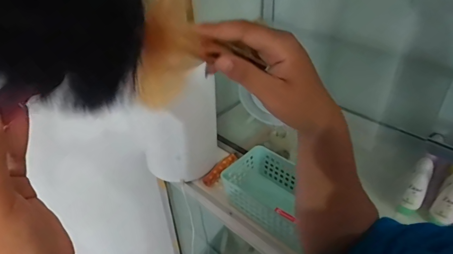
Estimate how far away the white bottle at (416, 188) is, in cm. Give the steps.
Endpoints: (431, 154), (406, 214)
True span: about 12.7 cm
Span in the image = sqrt((431 - 406)^2 + (214 - 154)^2) = 65 px
Focal length: about 320 px
Depth = focal length * true span / span in the image = 320 * 12.7 / 65 = 62.5 cm
